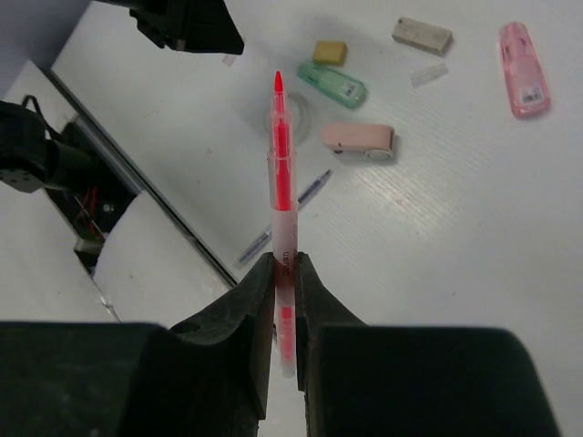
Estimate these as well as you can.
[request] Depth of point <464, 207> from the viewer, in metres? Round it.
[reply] It's 0.31 metres away.
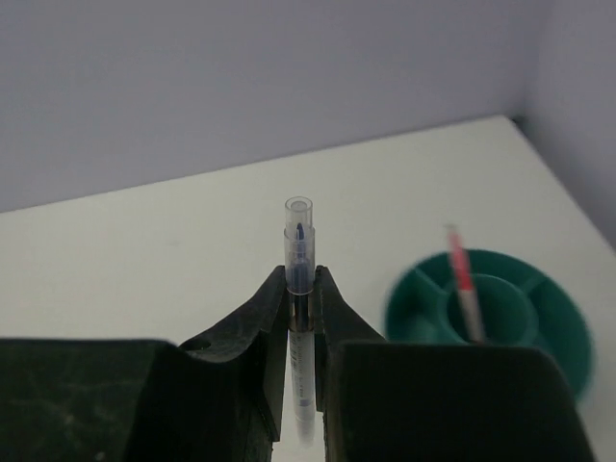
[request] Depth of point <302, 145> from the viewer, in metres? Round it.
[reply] It's 0.61 metres away.
